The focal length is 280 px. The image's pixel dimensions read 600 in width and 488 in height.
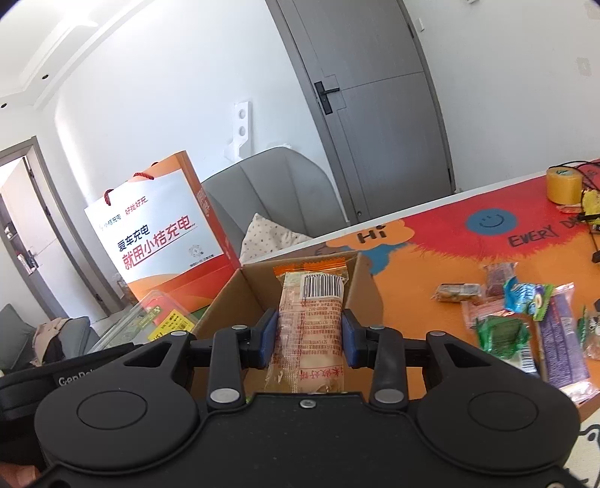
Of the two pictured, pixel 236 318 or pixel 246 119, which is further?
pixel 246 119

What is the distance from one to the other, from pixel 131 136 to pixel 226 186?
5.057 feet

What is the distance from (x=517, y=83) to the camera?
0.719 meters

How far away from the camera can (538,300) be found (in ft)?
0.666

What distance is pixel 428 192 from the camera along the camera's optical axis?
192.9cm

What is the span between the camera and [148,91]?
1599 millimetres

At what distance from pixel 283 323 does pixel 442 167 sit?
2065 millimetres

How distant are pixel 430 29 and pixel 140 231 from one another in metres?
1.793

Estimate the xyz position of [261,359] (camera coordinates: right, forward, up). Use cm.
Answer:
(-1.6, 9.4, -4.0)

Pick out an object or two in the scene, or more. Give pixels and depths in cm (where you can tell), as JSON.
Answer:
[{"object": "long orange-and-clear snack packet", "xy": [311, 312]}, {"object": "grey chair", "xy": [270, 188], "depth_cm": 96.2}]

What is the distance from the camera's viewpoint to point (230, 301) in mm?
309

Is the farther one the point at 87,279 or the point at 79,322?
the point at 87,279

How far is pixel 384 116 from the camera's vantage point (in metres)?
1.692

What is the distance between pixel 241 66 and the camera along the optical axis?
1.548 metres

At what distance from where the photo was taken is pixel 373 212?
2.033m

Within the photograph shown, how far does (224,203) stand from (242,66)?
4.124 ft

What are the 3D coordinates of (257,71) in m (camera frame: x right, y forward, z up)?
(-0.331, 1.571, 1.163)

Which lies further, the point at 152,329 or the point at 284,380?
the point at 152,329
